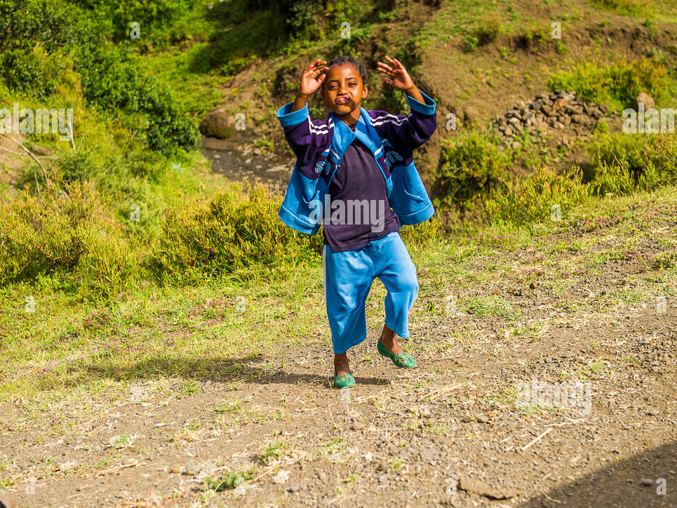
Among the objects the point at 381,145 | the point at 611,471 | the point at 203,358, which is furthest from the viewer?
the point at 203,358

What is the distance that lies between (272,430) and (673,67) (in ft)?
41.9

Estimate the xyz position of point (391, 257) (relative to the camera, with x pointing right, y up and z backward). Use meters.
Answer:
(0.29, -0.02, -3.55)

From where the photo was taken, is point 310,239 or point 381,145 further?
point 310,239

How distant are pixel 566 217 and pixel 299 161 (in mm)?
4730

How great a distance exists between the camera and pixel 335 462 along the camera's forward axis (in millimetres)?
3033

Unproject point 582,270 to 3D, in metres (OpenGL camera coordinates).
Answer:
(2.07, -0.14, -5.53)

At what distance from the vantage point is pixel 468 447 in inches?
120

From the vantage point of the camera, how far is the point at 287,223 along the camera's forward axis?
11.4 feet

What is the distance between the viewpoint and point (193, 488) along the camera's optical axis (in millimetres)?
2968

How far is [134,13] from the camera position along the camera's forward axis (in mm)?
20809

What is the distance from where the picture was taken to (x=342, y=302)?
3562 millimetres

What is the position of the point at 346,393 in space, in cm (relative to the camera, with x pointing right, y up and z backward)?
(5, -81, -379)

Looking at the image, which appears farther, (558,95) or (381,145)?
(558,95)

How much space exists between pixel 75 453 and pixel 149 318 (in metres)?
2.61

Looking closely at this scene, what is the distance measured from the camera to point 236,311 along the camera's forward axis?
20.0 feet

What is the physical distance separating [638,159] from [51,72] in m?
11.3

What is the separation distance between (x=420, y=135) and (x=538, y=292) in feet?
7.51

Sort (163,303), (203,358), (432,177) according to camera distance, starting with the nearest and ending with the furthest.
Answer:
(203,358)
(163,303)
(432,177)

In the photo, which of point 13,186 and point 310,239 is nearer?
point 310,239

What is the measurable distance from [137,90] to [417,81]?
20.6 feet

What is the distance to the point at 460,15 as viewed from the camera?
14098 millimetres

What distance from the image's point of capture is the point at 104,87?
14.3 m
